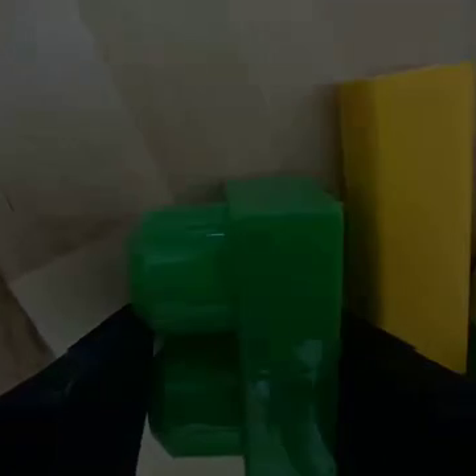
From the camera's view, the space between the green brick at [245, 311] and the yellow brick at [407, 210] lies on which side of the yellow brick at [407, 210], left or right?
left

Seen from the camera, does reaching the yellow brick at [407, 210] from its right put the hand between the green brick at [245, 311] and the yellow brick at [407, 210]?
no

